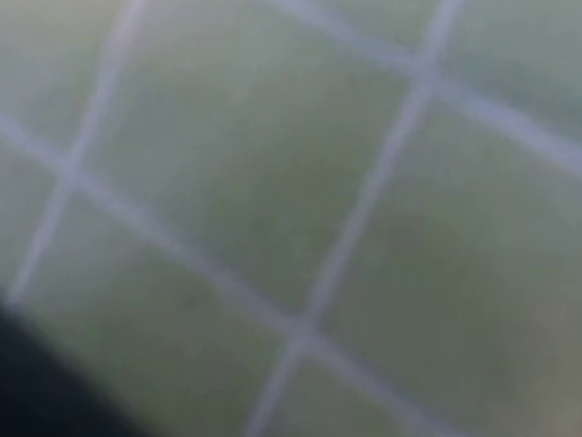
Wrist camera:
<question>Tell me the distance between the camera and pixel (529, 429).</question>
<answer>0.192 meters</answer>
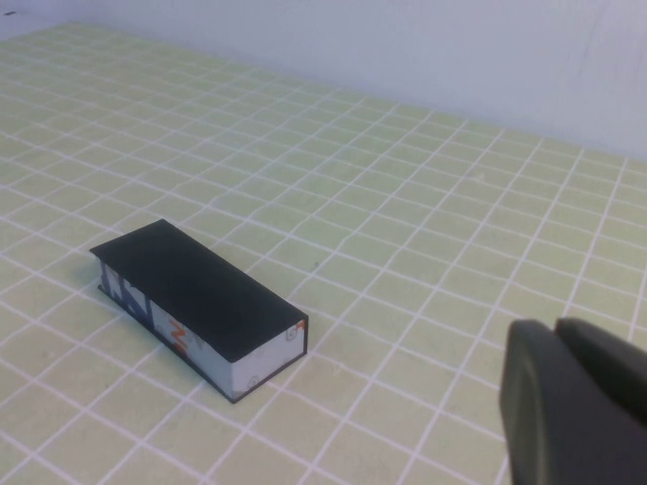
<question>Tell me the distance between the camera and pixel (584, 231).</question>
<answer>0.608 meters</answer>
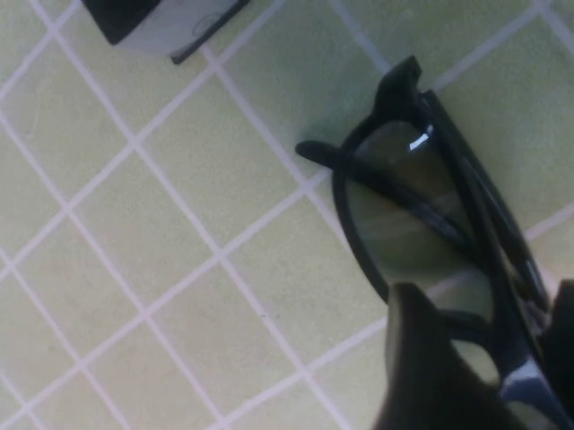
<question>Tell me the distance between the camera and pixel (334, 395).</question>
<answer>0.189 meters</answer>
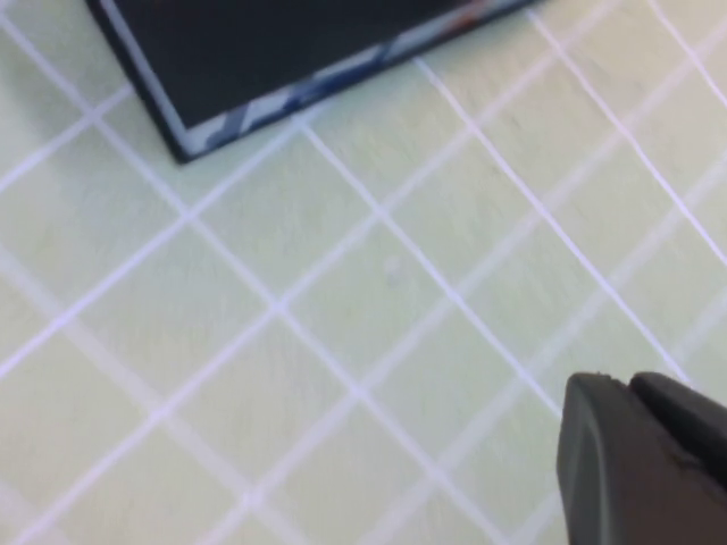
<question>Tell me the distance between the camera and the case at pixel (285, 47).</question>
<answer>0.193 meters</answer>
